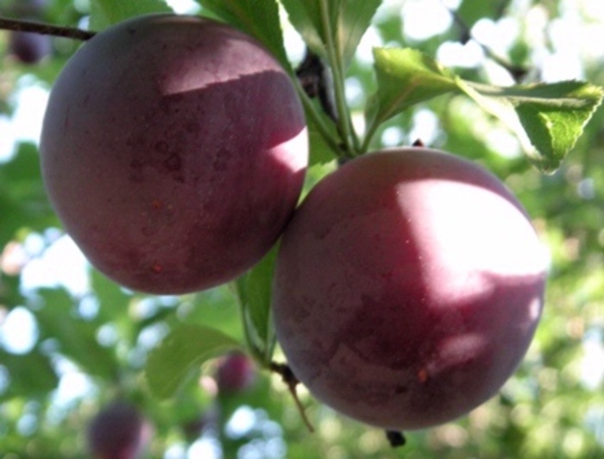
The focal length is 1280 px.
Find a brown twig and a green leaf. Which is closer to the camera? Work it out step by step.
Brown twig: pixel (292, 388), depth ≈ 20.4 cm
Green leaf: pixel (512, 105), depth ≈ 17.2 cm
Compare the depths: 17.2 < 20.4
Closer: green leaf
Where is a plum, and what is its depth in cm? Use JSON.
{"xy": [407, 287], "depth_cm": 16.9}
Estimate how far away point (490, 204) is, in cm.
17.6
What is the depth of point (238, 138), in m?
0.166
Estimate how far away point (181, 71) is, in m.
0.166
